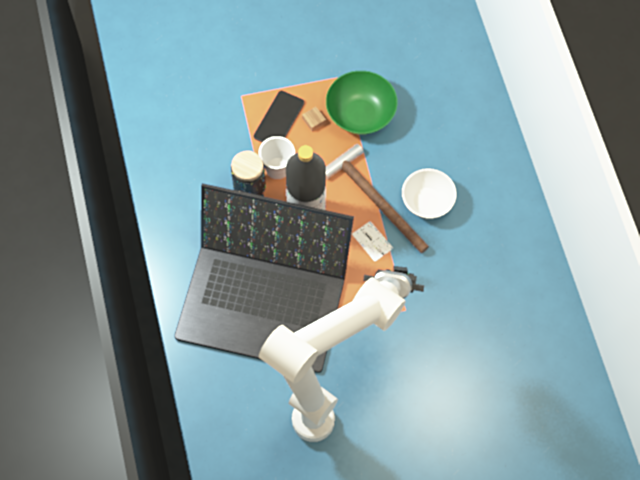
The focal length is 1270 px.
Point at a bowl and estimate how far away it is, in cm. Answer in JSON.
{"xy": [361, 102], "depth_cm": 306.7}
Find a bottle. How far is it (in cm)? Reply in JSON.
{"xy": [306, 179], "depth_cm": 271.0}
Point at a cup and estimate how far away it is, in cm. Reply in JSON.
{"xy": [276, 156], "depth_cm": 300.1}
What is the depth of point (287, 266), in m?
2.88
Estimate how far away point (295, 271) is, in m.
2.88
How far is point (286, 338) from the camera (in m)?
2.14
